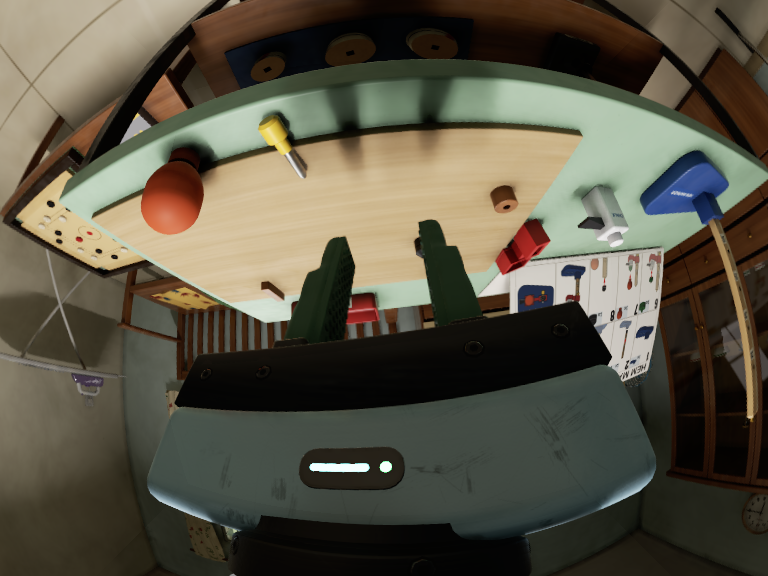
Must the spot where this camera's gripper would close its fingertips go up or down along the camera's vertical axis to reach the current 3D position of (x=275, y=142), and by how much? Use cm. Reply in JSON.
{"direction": "up", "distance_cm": 6.1}

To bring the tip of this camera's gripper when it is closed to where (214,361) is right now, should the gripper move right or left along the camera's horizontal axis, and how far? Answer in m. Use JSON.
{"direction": "left", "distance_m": 0.050}

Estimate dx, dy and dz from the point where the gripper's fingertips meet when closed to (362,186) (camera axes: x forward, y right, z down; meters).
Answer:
(0.059, -0.017, -0.054)

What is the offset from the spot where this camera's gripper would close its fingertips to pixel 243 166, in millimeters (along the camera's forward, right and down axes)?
(16, -95, -58)

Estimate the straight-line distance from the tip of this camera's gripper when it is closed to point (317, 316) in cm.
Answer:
6.5

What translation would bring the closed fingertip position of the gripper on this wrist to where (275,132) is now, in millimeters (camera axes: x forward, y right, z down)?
(-11, -62, -65)

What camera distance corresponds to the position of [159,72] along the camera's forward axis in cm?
21.8

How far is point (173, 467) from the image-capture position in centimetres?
4.5

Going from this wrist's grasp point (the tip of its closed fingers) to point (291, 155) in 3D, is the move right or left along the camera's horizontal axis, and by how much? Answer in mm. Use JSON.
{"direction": "left", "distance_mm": 58}

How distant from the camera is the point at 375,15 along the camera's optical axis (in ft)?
1.035

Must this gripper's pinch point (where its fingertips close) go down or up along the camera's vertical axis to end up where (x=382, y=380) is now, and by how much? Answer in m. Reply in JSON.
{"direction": "down", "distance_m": 0.042}

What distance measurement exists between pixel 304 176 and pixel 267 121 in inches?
1.88

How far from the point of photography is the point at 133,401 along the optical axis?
167.2 centimetres

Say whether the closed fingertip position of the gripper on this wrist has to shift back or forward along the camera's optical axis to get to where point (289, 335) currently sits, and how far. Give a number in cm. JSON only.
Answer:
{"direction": "back", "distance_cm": 5.7}

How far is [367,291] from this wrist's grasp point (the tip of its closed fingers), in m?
0.339

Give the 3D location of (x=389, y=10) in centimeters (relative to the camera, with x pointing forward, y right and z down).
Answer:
(30.8, 0.9, -43.7)

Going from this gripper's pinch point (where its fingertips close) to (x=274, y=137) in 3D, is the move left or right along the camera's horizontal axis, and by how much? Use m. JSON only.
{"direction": "left", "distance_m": 0.063}

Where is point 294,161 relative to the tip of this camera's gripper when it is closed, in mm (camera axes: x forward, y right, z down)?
(13, -57, -57)
